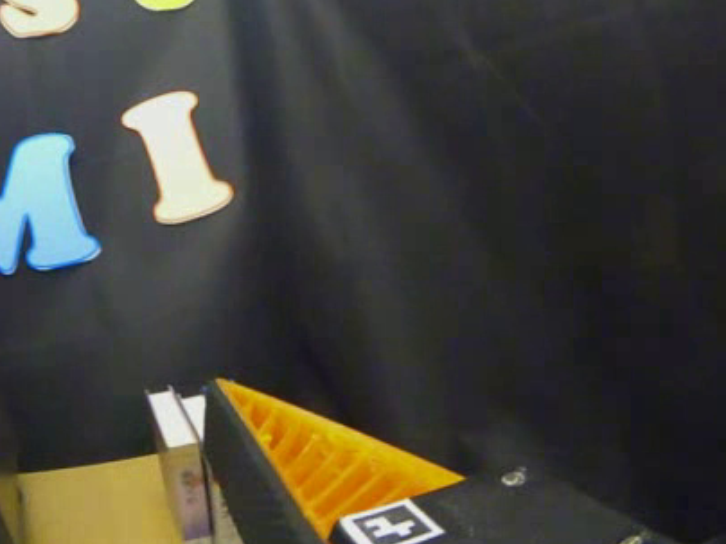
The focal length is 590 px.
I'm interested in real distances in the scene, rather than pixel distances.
1. how far the point at (159, 130) from the point at (390, 114)
Round it. Spell it out.
Eighteen inches
2. Which is at a greater distance from the camera, the point at (401, 359) or the point at (419, 501)?
The point at (401, 359)
3. How far does the camera sit from the point at (268, 121)? Round it. Spell it out.
Forty-four inches
